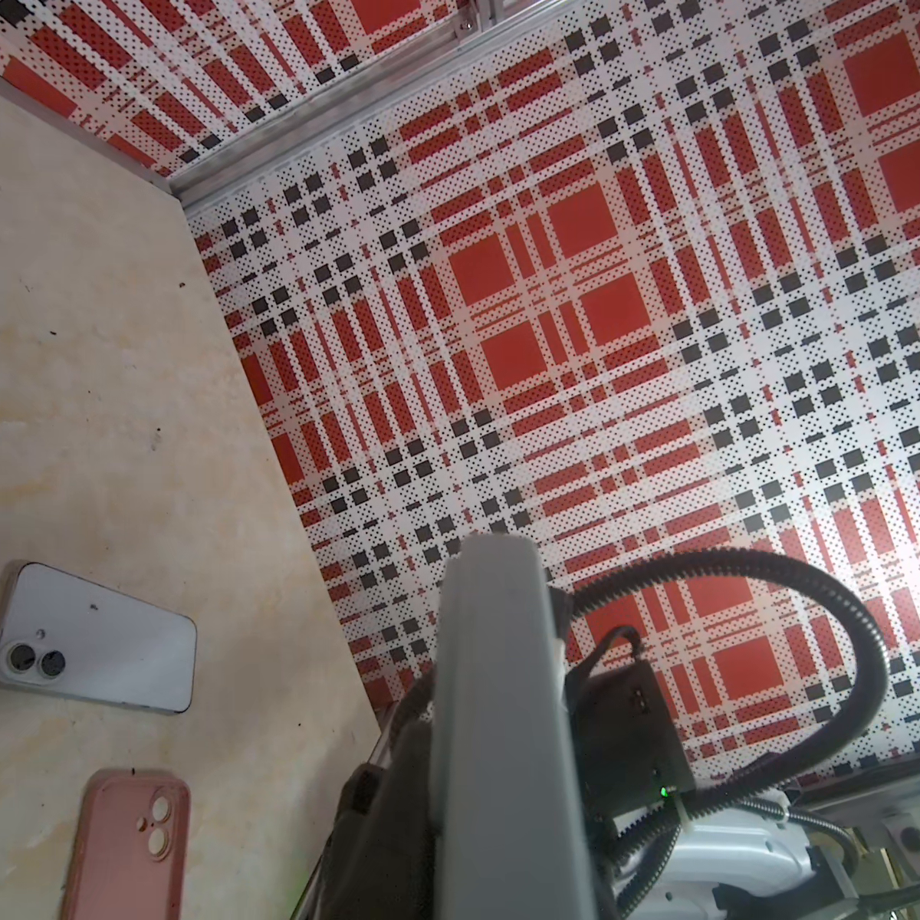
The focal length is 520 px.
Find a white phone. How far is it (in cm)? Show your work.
Position in the image: (85, 643)
Endpoints: (2, 618), (192, 679)
Span in pixels = sqrt((192 - 2)**2 + (679 - 618)**2) = 200 px
True span ~ 13.9 cm
Depth = focal length * true span / span in pixels = 520 * 13.9 / 200 = 36.1 cm
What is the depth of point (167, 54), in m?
0.540
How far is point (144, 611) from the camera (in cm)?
39.1
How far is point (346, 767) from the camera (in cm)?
58.0
